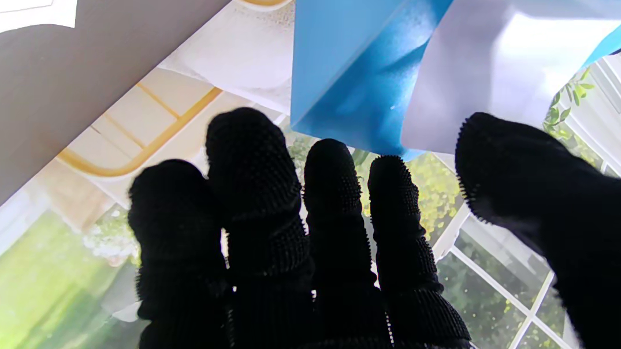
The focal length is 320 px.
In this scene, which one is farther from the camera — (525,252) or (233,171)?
(525,252)

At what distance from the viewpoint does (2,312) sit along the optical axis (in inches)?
13.72

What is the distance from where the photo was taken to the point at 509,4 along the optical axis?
9.3 cm

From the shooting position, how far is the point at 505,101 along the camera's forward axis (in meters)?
0.110

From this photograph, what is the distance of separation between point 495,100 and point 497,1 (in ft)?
0.105

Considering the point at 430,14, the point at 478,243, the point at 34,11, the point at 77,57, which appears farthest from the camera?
the point at 478,243

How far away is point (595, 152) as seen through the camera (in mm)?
489

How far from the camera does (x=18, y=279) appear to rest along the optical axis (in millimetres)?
353

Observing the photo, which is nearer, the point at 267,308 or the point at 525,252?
the point at 267,308

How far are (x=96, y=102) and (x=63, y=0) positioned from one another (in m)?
0.170

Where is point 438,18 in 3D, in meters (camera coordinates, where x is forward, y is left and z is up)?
(0.104, -0.043, 0.053)

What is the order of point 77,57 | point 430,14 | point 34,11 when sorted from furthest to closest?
point 77,57 > point 34,11 > point 430,14

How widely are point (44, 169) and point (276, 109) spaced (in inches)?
10.58

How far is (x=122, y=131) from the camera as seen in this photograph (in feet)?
1.266

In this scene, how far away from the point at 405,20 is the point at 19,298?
0.460 meters

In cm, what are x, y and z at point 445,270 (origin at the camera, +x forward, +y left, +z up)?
(43.1, -19.1, -13.5)

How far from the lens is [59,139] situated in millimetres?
353

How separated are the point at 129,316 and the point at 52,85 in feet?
0.820

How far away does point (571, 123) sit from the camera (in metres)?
0.489

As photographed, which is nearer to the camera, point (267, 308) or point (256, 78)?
point (267, 308)

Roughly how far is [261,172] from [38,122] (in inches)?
12.84

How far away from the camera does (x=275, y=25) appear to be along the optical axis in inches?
17.38

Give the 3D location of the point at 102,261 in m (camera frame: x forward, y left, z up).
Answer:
(0.366, 0.231, -0.097)
